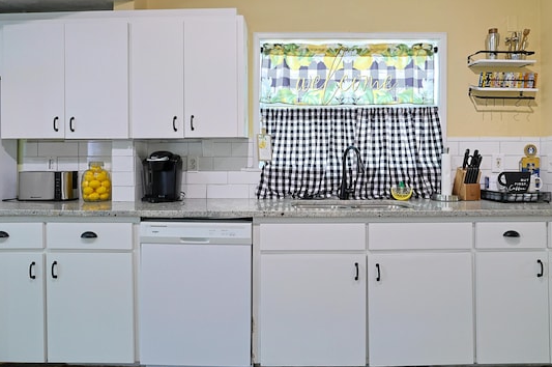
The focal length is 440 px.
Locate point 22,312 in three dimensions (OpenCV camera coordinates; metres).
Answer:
(-1.42, 0.72, 2.49)

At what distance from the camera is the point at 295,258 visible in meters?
2.40

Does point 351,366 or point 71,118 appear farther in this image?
point 71,118

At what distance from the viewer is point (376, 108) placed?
10.6ft

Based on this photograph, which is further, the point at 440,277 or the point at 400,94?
the point at 400,94

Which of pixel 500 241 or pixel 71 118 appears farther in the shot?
pixel 71 118

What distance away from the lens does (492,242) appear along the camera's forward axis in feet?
7.92

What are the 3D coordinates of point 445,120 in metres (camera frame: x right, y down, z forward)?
(1.22, -0.45, 3.19)

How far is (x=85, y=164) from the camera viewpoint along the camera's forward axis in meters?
3.19

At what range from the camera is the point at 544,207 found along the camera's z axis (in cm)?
249

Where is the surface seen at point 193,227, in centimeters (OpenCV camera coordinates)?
(-45, 24, 242)

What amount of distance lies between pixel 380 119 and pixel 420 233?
43.2 inches

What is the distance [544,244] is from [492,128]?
1066mm

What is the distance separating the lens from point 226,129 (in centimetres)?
284

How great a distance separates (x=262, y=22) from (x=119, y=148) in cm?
135

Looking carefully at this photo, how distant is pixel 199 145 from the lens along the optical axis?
3.20 meters

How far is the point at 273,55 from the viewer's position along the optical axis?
3233 mm

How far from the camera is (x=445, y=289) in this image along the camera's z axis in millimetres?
2405

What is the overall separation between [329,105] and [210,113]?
3.00 ft

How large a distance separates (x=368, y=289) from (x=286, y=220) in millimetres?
583

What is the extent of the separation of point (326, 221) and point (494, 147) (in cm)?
157
